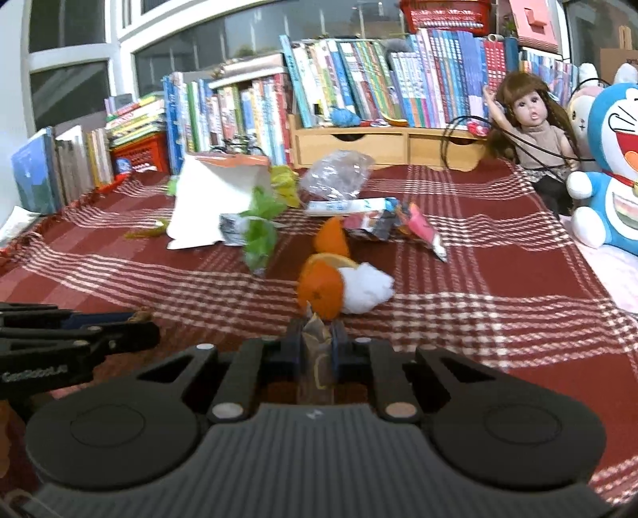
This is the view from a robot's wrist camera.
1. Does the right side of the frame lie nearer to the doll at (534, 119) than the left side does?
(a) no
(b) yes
(b) yes
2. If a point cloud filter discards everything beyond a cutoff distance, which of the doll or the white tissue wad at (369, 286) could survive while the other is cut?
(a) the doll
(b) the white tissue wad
(b) the white tissue wad
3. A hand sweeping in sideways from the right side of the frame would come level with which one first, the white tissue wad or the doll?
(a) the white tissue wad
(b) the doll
(b) the doll
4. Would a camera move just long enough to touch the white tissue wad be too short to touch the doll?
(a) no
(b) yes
(b) yes
